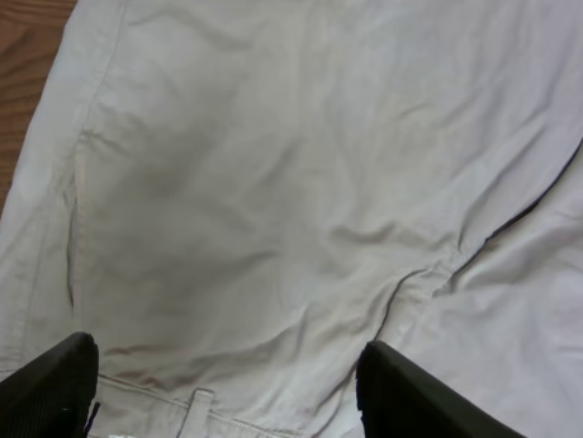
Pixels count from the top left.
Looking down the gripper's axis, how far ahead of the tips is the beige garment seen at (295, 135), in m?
~0.189 metres
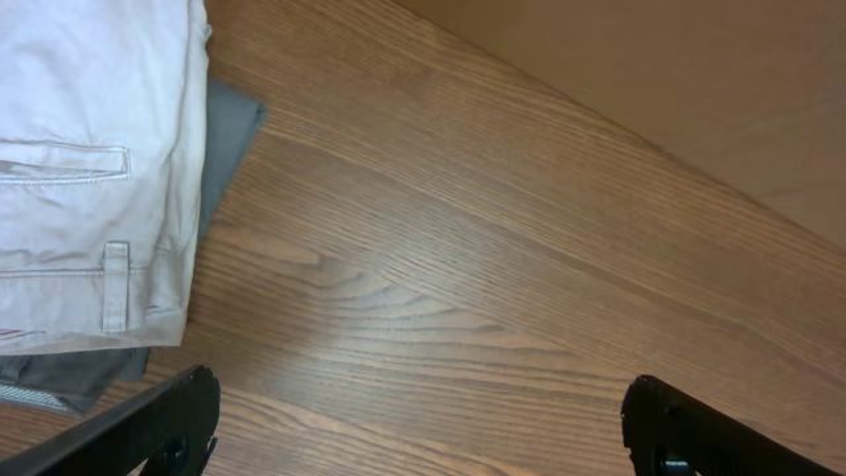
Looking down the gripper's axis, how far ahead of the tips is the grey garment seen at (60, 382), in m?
~0.137 metres
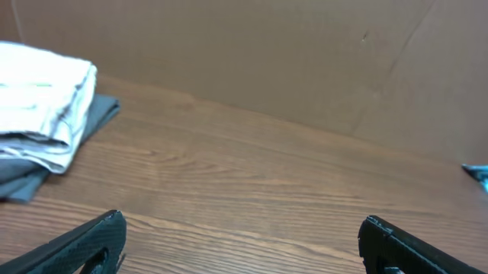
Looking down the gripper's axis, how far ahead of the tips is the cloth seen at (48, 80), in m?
~0.265 metres
